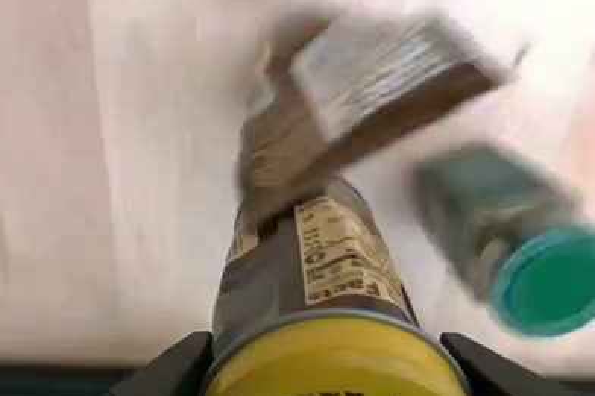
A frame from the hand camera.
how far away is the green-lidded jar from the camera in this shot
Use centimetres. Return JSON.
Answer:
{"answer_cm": 16.3}
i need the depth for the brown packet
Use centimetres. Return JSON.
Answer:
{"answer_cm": 15.0}
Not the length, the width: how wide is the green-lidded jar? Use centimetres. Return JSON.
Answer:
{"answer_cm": 4.8}
